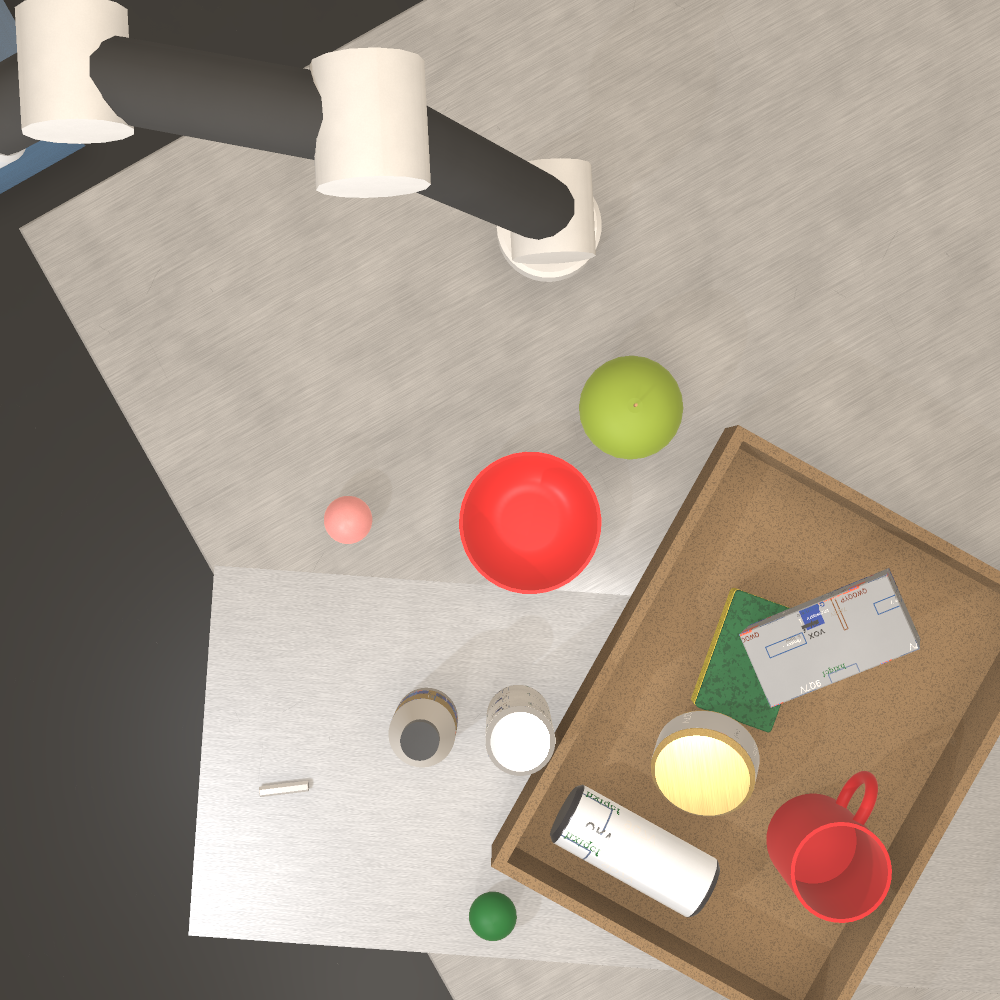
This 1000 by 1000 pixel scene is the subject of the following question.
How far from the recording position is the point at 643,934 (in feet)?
4.173

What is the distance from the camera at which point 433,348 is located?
4.360 ft

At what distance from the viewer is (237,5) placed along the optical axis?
2.048 metres

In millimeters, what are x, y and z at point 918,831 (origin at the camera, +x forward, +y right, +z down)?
(1286, 338, 268)

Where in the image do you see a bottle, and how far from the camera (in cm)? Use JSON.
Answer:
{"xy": [423, 727], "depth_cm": 121.8}

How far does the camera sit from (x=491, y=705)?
128.9cm

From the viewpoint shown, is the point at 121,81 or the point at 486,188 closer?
the point at 121,81

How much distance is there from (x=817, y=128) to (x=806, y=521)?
32.8 cm

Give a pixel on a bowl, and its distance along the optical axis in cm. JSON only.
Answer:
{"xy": [530, 522], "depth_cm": 132.7}

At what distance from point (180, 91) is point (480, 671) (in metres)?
0.594

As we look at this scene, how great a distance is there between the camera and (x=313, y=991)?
2063mm

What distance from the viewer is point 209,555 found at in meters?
1.331

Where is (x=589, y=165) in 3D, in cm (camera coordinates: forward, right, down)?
(122.7, 6.9, -25.8)

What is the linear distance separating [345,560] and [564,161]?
377mm

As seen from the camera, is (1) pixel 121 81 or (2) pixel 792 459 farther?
(2) pixel 792 459

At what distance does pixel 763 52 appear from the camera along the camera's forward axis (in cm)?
132.6

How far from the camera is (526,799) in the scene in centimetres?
127.1

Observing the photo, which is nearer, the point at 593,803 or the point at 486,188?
the point at 486,188

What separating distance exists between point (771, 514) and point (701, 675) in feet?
0.480
